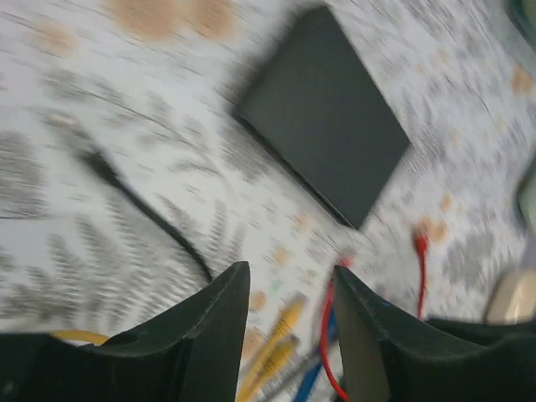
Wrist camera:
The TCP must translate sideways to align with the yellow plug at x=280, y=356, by 0.011m to the left.
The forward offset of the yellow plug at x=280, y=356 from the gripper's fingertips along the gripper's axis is 0.047m.
